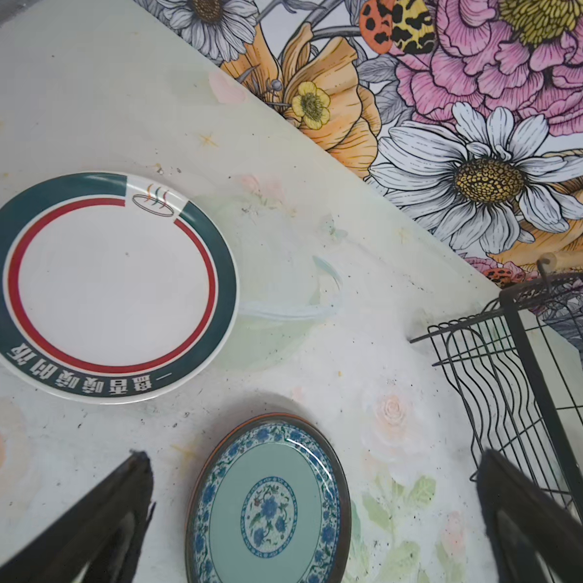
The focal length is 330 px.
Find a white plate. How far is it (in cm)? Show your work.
Location: (104, 275)
Edges: (103, 172), (103, 403)
Size in the image = 403 - 172 = 231 px
Actual size: about 17.5 cm
Depth = focal length * actual size / size in the image = 330 * 17.5 / 231 = 25.0 cm
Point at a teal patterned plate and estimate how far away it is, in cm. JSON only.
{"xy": [268, 514], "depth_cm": 28.1}
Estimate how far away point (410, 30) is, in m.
0.381
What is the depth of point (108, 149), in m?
0.332
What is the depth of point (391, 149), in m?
0.503
